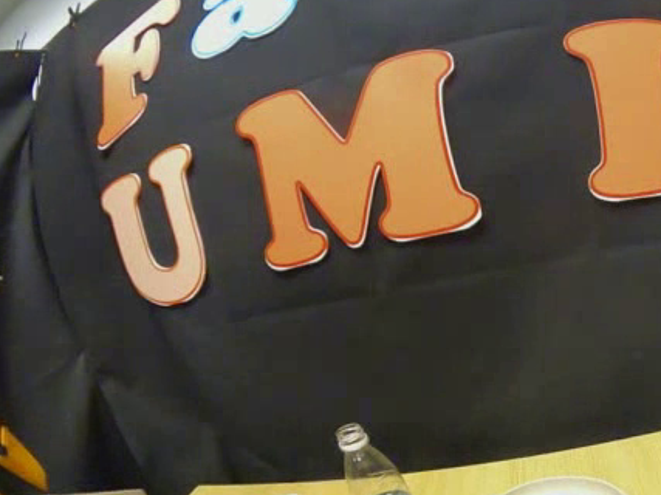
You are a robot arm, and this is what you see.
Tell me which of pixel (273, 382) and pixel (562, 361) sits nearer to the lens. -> Pixel (562, 361) is the nearer one.
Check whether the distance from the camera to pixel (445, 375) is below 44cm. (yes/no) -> no
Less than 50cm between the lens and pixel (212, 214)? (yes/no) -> no
